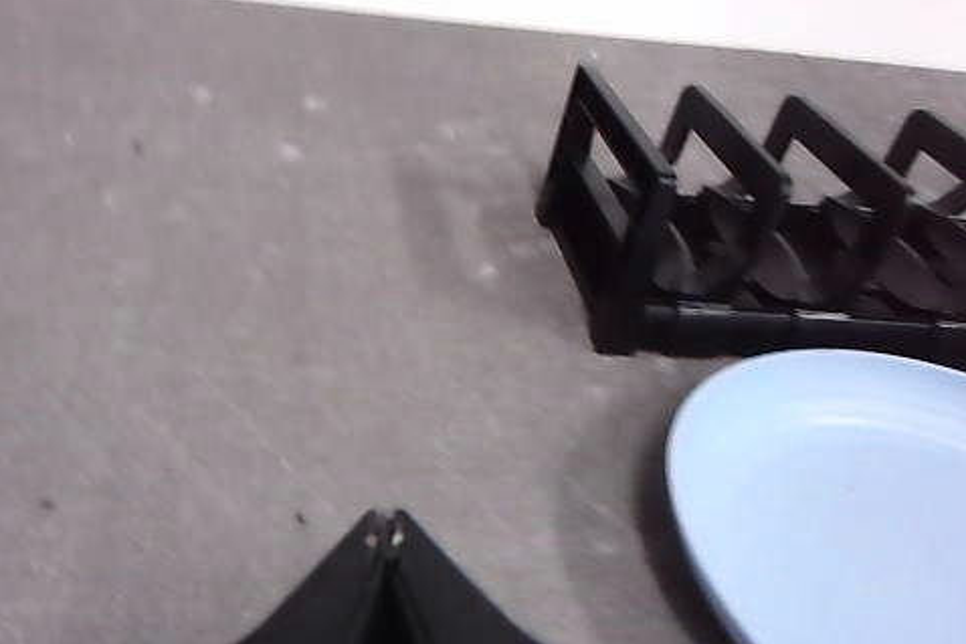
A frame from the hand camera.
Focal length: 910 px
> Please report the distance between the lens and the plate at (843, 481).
Roughly 12.5 inches from the viewpoint.
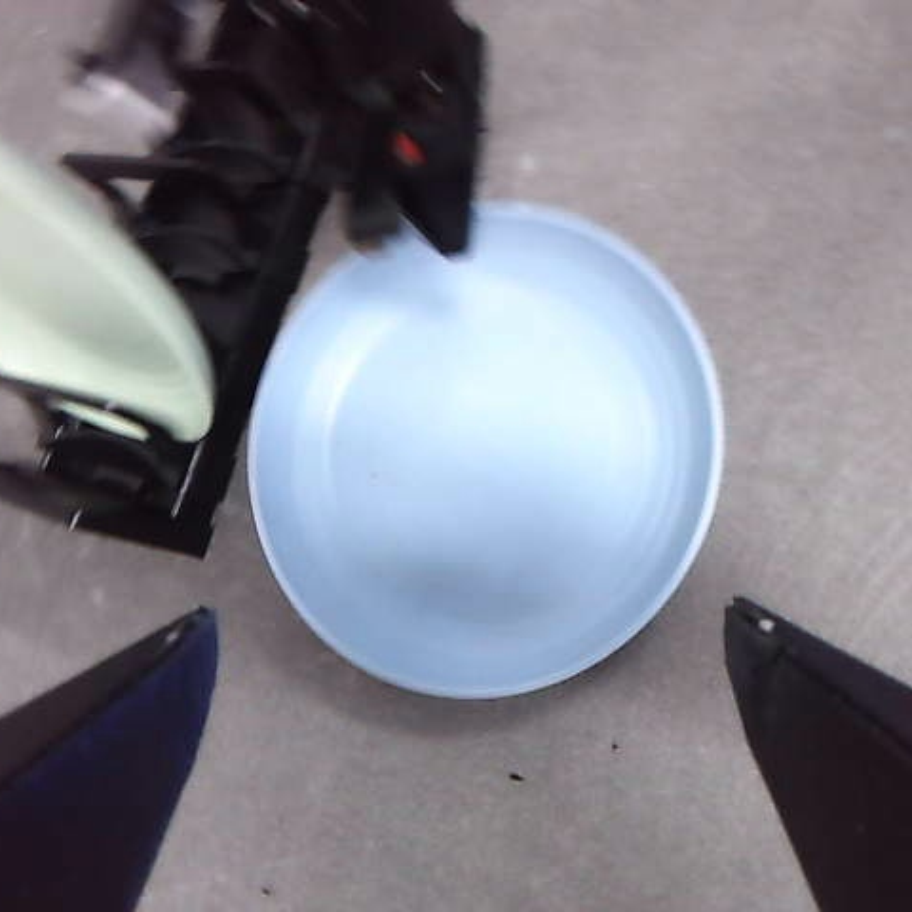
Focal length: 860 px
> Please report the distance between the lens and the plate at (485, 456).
Roughly 14.6 inches from the viewpoint.
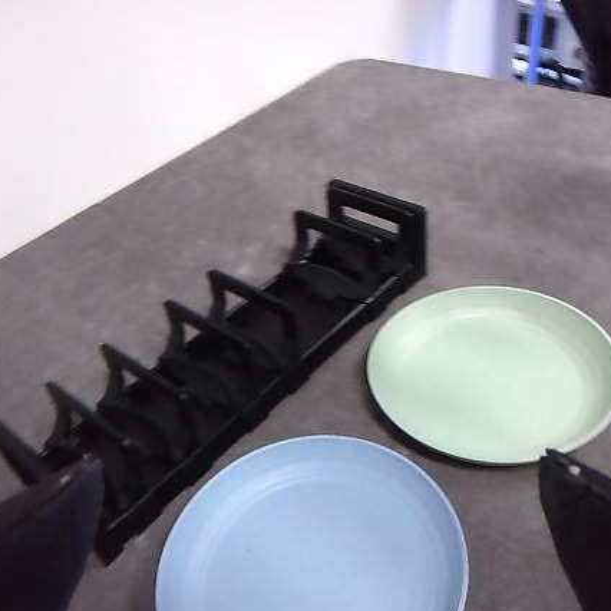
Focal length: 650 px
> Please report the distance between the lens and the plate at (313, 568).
Roughly 17.1 inches from the viewpoint.
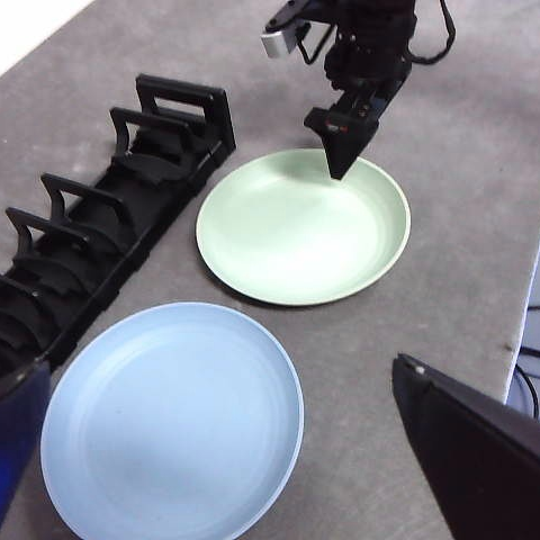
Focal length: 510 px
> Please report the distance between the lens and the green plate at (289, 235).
Roughly 19.7 inches from the viewpoint.
